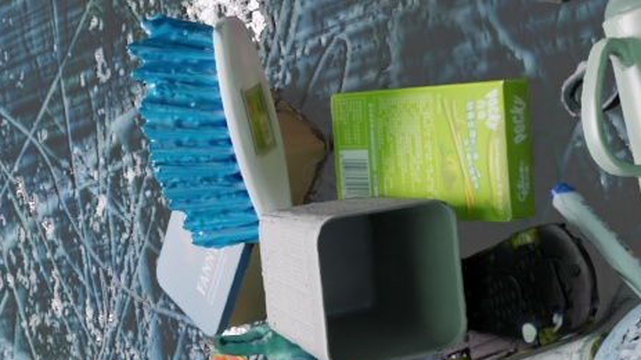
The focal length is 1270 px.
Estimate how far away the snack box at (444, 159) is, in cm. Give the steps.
Endpoints: (333, 147), (531, 147)
Physical size: about 12.6 cm
Apparent size = 531 - 333 = 198 px
Depth = focal length * physical size / apparent size = 1270 * 12.6 / 198 = 80.8 cm
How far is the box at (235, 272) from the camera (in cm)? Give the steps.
Endpoints: (282, 100), (193, 325)
Physical size: about 17.6 cm
Apparent size = sqrt((282 - 193)^2 + (325 - 100)^2) = 242 px
Depth = focal length * physical size / apparent size = 1270 * 17.6 / 242 = 92.4 cm
